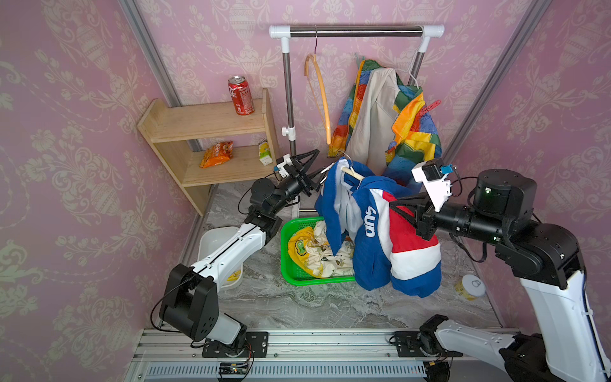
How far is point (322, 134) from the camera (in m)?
1.068
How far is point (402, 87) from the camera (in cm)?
71.6
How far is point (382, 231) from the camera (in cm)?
58.5
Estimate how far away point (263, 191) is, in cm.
56.0
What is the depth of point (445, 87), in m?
0.904
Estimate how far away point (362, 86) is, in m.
0.819
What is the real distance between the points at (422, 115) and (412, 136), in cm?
6.3
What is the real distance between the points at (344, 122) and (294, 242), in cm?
51.8
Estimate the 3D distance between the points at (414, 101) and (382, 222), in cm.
37.3
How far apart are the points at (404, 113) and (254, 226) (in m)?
0.526
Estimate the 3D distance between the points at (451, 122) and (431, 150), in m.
0.472
